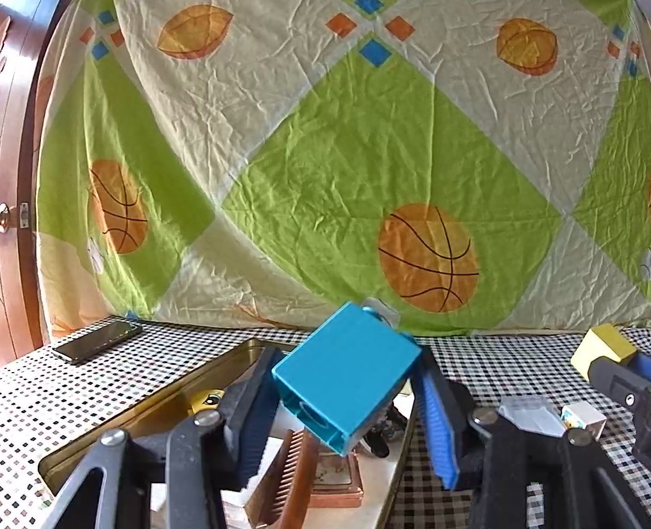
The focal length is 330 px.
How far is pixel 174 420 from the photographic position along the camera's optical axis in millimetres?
246

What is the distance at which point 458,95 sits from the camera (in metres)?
0.414

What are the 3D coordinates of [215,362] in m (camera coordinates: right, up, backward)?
(-0.112, -0.097, -0.308)

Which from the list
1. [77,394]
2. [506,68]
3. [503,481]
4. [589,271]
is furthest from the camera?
[589,271]

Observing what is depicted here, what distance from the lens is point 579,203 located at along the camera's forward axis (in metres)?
0.419

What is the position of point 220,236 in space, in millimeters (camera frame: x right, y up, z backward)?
(-165, 44, -498)

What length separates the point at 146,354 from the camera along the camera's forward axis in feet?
1.335

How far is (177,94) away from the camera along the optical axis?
0.439 metres

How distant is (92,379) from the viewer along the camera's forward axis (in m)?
0.317

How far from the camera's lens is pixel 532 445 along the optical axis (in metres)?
0.063

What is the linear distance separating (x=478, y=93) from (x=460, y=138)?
3.36 inches

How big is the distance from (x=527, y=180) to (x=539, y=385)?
302 mm

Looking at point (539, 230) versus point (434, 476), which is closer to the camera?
point (434, 476)

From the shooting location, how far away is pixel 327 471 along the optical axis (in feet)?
0.641

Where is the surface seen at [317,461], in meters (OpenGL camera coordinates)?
(-0.007, -0.141, -0.206)

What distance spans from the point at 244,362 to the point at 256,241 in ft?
0.648

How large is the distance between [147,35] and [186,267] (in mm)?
433

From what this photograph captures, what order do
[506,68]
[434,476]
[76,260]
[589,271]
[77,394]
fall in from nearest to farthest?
[434,476]
[77,394]
[506,68]
[589,271]
[76,260]

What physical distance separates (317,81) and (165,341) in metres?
0.448

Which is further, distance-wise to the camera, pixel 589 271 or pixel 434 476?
pixel 589 271

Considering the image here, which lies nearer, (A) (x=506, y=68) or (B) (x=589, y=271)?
(A) (x=506, y=68)

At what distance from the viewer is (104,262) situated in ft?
1.632

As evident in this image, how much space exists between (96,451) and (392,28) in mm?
558
